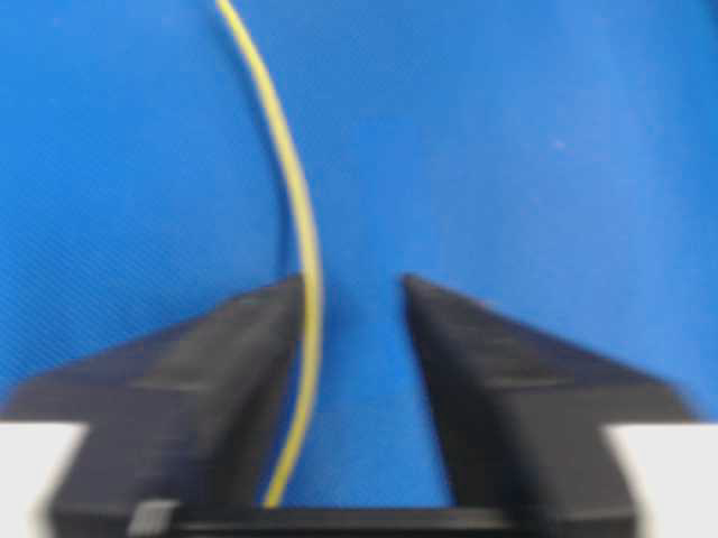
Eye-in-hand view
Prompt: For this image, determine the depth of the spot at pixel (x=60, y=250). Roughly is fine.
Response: 14 centimetres

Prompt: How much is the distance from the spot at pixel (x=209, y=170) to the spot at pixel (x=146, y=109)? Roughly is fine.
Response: 2 centimetres

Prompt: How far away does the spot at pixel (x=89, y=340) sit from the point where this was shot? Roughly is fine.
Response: 14 centimetres

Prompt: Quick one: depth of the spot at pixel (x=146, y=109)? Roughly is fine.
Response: 15 centimetres

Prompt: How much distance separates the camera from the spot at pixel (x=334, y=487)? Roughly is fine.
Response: 15 centimetres

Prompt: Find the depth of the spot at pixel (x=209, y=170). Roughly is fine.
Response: 15 centimetres

